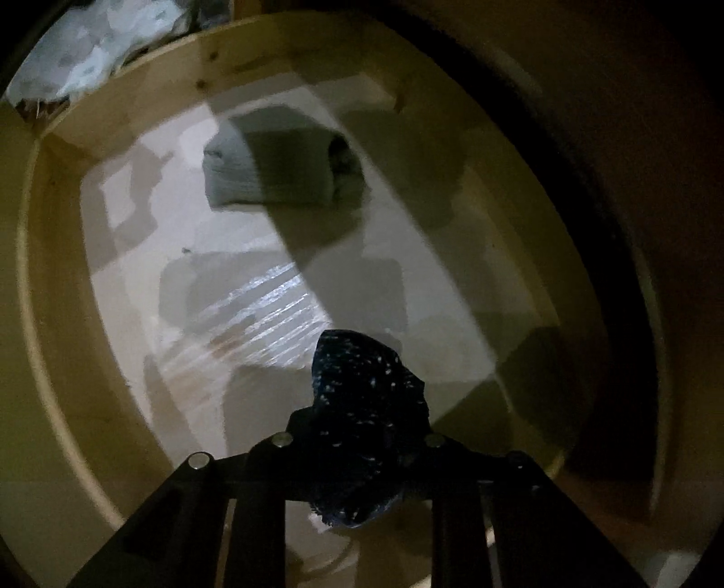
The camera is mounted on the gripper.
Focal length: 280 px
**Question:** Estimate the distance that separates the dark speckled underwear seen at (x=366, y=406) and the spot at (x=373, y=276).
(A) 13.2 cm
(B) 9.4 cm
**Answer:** B

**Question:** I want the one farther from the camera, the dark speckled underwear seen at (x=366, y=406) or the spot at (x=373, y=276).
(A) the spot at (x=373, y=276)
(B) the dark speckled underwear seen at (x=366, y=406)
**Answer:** A

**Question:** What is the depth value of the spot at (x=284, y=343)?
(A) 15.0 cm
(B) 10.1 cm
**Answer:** A

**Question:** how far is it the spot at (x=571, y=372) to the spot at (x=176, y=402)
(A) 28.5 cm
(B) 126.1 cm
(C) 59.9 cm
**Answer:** A

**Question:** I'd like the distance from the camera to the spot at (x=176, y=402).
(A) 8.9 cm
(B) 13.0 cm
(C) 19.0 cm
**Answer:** B

